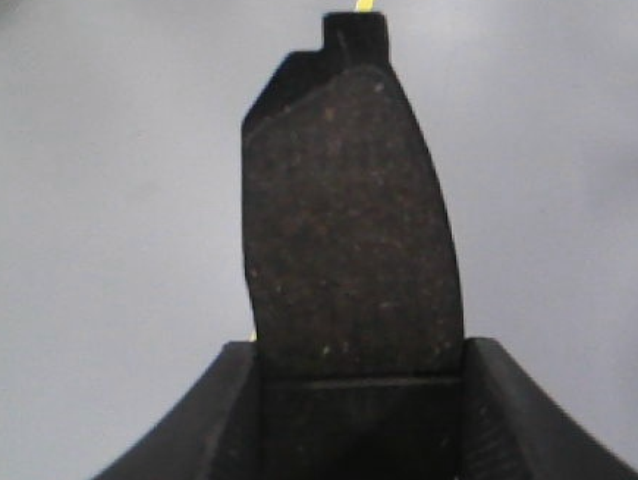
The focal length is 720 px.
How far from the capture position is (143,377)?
4.567 feet

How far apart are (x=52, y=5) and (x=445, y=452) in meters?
2.928

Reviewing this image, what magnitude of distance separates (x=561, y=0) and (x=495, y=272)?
1.299m

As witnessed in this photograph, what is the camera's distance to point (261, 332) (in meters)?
0.133

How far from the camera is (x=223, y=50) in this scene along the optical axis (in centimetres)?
232.1

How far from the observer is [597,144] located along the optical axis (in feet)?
5.832

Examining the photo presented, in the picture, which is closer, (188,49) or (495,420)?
(495,420)

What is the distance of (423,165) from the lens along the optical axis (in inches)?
5.17

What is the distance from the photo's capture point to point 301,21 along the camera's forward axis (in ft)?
7.945

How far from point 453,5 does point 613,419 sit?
1.622 m

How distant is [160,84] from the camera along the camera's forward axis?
2205 millimetres

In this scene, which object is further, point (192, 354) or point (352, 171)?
point (192, 354)

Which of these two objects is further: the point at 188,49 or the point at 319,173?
the point at 188,49

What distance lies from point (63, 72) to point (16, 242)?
80.8 cm

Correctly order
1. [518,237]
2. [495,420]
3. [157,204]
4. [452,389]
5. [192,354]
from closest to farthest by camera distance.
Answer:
[495,420] → [452,389] → [192,354] → [518,237] → [157,204]

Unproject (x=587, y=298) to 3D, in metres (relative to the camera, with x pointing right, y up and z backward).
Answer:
(0.533, -0.117, -1.420)

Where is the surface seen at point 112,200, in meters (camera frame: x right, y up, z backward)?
(-0.504, 0.098, -1.805)

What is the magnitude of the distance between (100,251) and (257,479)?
1.617 metres

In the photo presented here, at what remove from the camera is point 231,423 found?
10.5 cm

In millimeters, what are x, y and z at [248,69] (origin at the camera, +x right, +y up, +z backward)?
(-215, 522, -2216)

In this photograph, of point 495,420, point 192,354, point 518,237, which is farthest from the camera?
point 518,237

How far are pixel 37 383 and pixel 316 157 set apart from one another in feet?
4.639

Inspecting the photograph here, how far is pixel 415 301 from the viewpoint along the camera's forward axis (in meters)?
0.127
